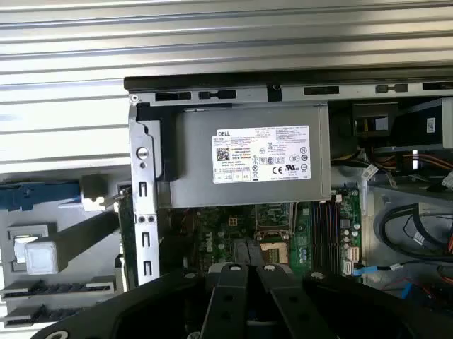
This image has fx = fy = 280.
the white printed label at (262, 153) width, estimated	4 centimetres.
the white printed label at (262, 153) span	8 centimetres.
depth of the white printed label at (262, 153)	22 centimetres.
